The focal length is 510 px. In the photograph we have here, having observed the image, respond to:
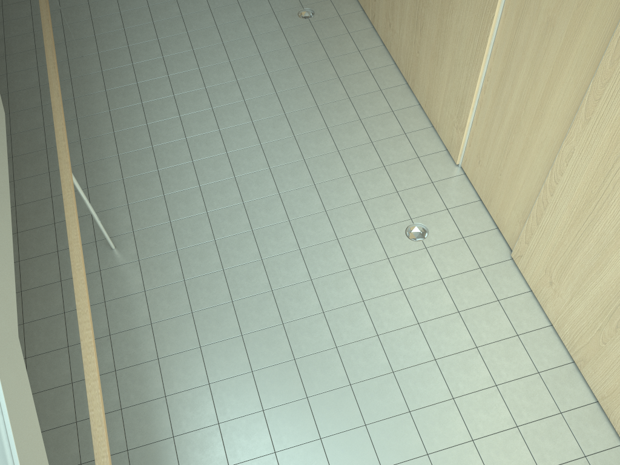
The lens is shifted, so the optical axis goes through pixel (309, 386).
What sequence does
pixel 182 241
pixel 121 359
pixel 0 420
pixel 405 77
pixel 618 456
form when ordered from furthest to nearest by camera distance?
pixel 405 77, pixel 182 241, pixel 121 359, pixel 618 456, pixel 0 420

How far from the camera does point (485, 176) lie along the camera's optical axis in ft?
13.6

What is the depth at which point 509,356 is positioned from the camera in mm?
3701

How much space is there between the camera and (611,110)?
2699 millimetres

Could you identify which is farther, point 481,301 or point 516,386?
point 481,301

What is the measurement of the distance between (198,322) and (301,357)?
33.9 inches

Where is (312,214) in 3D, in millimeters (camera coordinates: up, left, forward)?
(1464, -23, 4366)

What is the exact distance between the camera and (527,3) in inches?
123

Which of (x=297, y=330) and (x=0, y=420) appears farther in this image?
(x=297, y=330)

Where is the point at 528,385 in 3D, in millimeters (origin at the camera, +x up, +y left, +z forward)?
(8, -1527, 3599)

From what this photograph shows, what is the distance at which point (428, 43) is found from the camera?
14.3 ft

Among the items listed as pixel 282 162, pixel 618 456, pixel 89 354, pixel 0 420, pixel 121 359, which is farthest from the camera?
pixel 282 162

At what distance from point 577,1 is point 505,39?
2.39 ft

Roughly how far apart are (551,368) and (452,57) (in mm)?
2575

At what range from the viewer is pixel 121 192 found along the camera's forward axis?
180 inches

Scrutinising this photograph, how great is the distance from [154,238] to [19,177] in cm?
157

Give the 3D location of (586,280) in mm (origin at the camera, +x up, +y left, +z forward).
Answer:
(677, -1758, 3271)

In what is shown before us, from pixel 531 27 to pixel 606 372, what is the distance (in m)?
2.19

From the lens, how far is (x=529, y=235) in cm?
374

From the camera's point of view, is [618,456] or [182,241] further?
[182,241]

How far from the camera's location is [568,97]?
119 inches

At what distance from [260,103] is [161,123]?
3.20ft

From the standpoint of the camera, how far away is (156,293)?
4090mm
